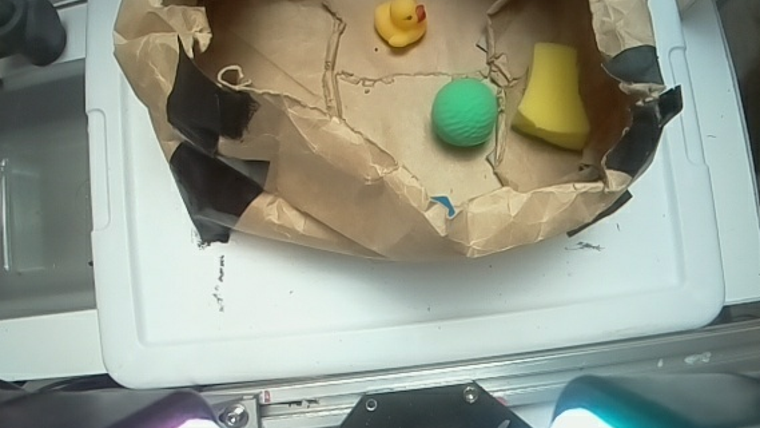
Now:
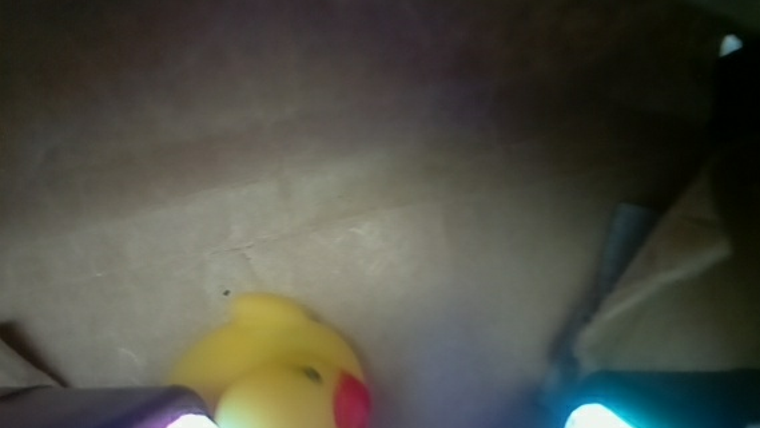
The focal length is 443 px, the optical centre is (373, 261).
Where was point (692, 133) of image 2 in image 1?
out of view
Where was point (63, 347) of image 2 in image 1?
[342, 10]
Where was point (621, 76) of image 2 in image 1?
out of view
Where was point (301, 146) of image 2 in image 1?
out of view
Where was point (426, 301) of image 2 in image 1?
[448, 12]
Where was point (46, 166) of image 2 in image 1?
out of view
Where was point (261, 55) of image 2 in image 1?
out of view
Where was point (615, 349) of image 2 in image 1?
[503, 31]
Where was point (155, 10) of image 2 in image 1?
out of view
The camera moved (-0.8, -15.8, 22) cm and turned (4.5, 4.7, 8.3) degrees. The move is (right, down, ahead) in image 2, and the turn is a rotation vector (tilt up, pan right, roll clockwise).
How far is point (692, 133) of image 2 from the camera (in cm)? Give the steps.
Match in image 1: out of view, so can't triangulate
Estimated depth ≈ 8.6 cm
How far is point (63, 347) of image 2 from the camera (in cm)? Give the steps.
Match in image 1: (342, 10)
Lens distortion: too large to triangulate
Estimated depth ≈ 8.4 cm
